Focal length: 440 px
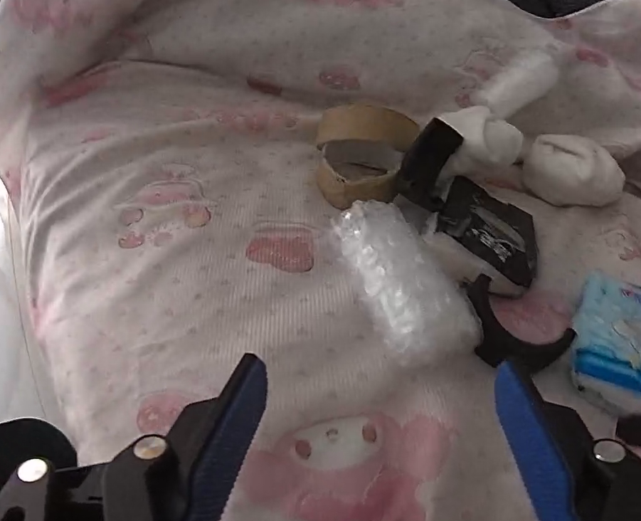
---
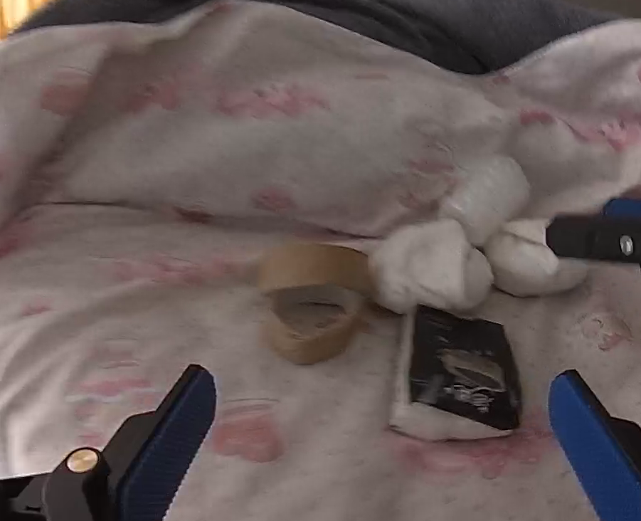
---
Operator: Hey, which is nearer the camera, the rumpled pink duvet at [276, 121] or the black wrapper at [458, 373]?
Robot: black wrapper
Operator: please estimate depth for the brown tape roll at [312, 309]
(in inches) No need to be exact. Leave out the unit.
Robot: 8
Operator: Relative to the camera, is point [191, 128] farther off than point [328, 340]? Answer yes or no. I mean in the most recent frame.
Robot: Yes
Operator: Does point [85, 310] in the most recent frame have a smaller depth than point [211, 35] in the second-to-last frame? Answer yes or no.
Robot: Yes
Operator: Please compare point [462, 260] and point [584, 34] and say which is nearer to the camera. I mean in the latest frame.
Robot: point [462, 260]
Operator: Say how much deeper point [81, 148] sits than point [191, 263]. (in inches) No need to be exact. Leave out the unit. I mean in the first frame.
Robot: 2
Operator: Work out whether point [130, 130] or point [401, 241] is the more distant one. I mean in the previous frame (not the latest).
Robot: point [130, 130]
